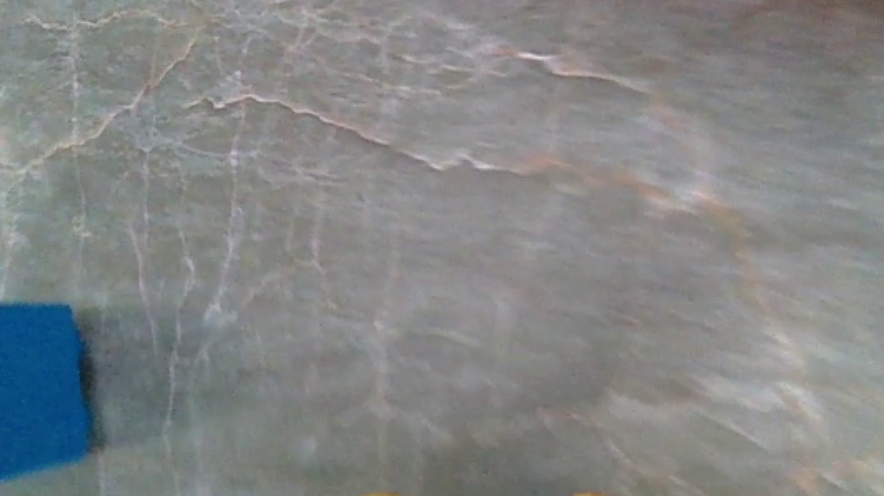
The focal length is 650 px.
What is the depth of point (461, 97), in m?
0.122
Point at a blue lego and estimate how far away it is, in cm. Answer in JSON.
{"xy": [19, 418], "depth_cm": 11.6}
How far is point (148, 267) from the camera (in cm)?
13.5
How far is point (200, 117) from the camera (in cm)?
13.4
